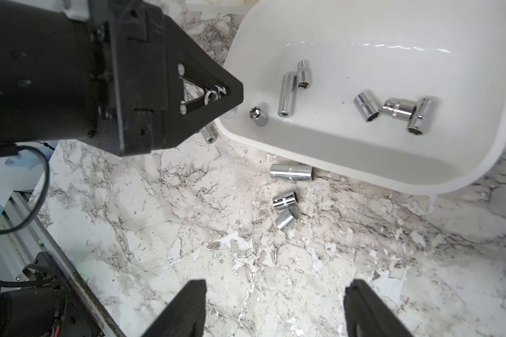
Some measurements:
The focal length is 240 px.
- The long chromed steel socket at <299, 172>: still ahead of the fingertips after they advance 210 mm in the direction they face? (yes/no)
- no
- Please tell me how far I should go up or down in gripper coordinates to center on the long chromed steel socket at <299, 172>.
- down: 37 mm
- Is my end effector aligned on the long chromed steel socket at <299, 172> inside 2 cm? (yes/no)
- no
